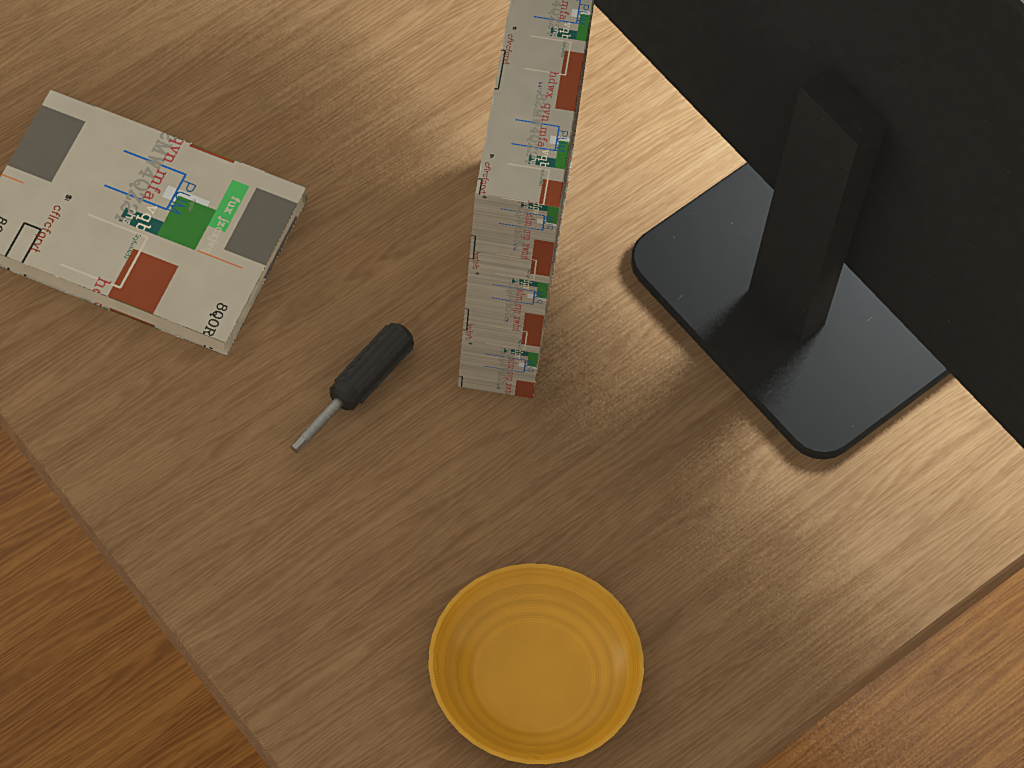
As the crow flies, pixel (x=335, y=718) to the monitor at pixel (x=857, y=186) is 1.6 ft.
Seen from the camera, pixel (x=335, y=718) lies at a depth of 6.8 ft.
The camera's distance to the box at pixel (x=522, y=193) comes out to 6.4 ft.
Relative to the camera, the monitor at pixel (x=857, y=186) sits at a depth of 6.7 ft.
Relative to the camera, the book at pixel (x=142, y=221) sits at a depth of 7.3 ft.
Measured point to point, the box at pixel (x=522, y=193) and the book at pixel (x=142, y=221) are 1.2 ft apart.
